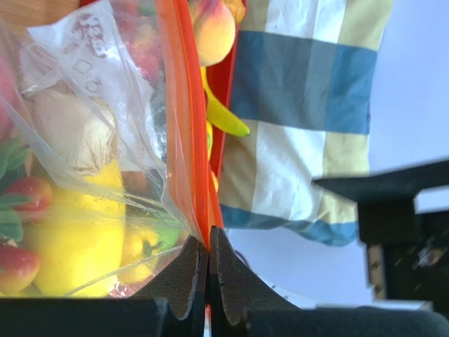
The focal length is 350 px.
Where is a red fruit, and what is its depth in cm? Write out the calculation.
Pixel: (31, 186)
Opposite edges: (16, 181), (45, 210)
Size in pixels = √((45 − 16)² + (210 − 181)²) = 41 px
Real size ≈ 2.8 cm
Depth = focal length × real size ÷ size in pixels = 350 × 2.8 ÷ 41 = 23.9 cm
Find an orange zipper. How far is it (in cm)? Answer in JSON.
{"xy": [192, 189], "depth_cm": 12.3}
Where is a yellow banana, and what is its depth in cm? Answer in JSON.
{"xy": [225, 121], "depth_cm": 54.7}
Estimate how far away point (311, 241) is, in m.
0.85
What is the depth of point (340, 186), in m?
0.26
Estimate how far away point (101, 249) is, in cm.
23.9
